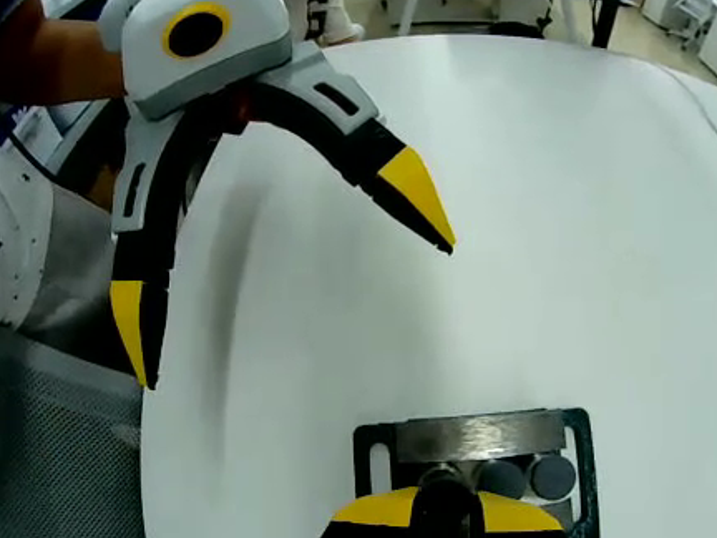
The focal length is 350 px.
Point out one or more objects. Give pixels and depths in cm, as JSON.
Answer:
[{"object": "dark rubber stopper", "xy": [447, 502], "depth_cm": 9.9}]

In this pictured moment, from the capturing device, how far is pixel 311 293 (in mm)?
242

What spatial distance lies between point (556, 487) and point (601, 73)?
1.585 feet

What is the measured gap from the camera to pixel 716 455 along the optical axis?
0.377 feet

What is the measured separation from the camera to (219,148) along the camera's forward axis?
1.206ft

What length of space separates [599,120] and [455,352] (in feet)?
0.97

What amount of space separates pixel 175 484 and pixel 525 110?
0.44m

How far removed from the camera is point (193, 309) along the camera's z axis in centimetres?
26.2

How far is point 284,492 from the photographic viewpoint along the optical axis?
0.18m

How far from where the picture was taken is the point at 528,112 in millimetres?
300

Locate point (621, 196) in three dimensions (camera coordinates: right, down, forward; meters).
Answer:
(0.213, -0.070, 0.231)

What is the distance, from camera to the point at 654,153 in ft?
0.82

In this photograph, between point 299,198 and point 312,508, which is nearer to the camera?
point 312,508

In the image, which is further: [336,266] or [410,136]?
[410,136]

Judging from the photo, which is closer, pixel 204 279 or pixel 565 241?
pixel 565 241

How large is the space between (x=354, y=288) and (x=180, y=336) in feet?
0.48

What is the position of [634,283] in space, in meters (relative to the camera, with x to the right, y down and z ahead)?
(0.192, 0.003, 0.192)

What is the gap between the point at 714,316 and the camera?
16.2cm
